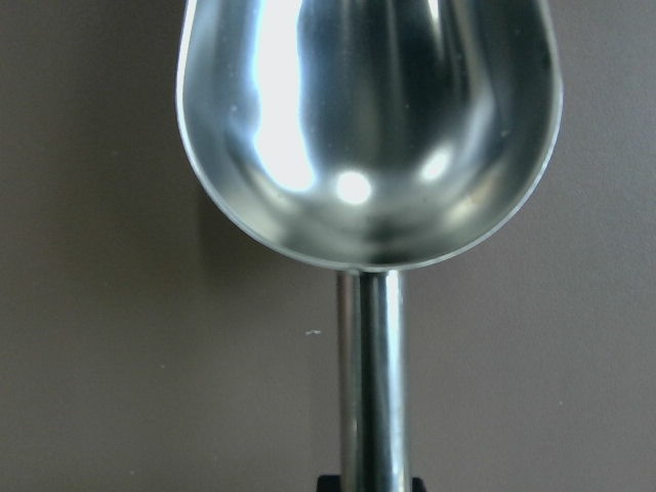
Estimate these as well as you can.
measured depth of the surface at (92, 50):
0.168 meters
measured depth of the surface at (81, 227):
0.176 meters
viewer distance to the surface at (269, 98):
0.131 meters
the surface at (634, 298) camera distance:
0.174 meters
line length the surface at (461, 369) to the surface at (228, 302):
0.091 meters
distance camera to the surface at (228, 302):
0.178 meters
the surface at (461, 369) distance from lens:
0.179 meters
